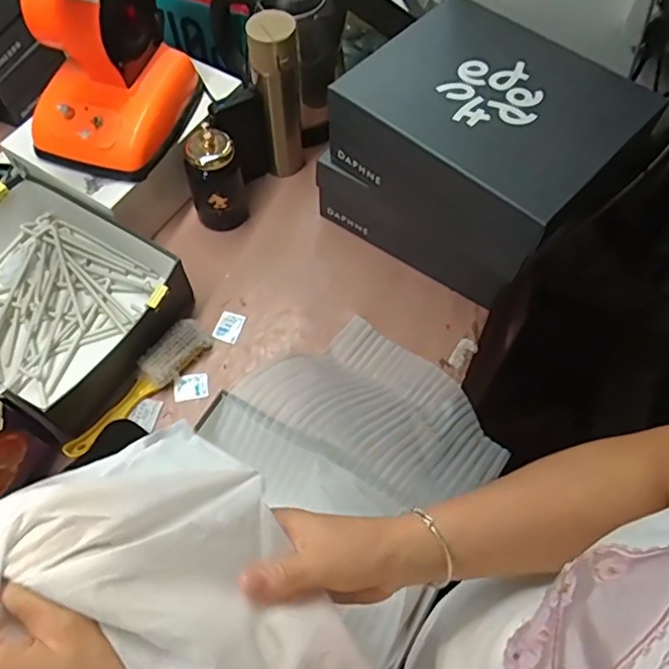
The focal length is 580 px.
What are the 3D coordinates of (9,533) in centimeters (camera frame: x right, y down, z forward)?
(-16.4, 10.1, 27.8)

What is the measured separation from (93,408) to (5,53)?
0.607 meters

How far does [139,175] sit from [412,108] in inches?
14.48

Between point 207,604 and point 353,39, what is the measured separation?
94.4 centimetres

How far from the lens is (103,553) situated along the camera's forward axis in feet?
0.955

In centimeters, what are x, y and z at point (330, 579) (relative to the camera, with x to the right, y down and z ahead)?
(-0.3, 15.4, 36.0)

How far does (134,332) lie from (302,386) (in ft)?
0.804

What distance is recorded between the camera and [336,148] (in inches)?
29.73

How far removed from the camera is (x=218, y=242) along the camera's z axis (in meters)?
0.853

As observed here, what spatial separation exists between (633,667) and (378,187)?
607mm

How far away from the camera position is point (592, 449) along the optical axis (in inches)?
16.65

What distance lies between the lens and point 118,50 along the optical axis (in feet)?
2.309

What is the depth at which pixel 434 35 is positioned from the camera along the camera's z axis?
2.282 feet

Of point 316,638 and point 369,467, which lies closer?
point 316,638

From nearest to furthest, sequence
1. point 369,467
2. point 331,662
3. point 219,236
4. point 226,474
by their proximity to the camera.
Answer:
point 331,662 < point 226,474 < point 369,467 < point 219,236

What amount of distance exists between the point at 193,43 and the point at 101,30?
317 millimetres

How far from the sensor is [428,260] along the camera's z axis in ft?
2.680

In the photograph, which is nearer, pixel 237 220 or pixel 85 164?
pixel 85 164

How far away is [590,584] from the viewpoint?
0.954 ft

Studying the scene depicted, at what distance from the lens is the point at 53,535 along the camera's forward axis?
28.6 cm

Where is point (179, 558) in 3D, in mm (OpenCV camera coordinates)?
(-88, 126, 317)

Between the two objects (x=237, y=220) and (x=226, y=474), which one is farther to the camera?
(x=237, y=220)

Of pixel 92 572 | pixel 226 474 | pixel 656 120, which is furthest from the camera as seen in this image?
pixel 656 120
